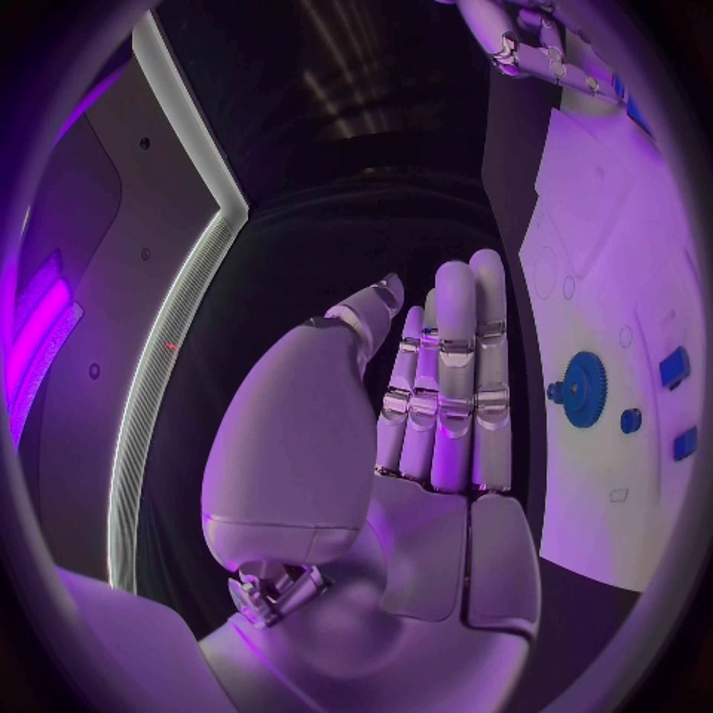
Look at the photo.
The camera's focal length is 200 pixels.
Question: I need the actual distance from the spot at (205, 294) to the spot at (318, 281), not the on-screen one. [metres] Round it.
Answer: Somewhere around 0.90 metres.

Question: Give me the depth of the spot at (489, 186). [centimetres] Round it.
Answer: Estimated at 45 centimetres.

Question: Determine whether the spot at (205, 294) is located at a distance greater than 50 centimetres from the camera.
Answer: yes

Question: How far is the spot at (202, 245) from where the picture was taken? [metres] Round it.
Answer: 1.04 metres.

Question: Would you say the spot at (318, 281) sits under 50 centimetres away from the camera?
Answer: no

